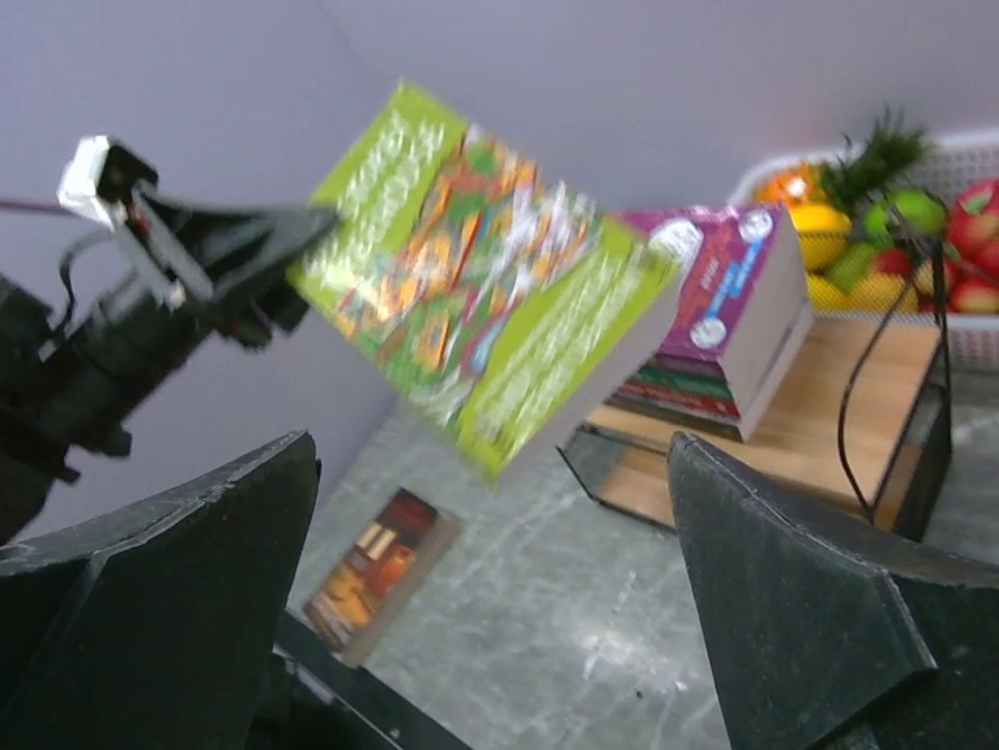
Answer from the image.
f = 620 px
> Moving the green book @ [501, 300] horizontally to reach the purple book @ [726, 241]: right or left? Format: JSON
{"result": "right"}
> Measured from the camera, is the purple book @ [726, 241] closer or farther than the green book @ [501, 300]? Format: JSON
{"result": "farther"}
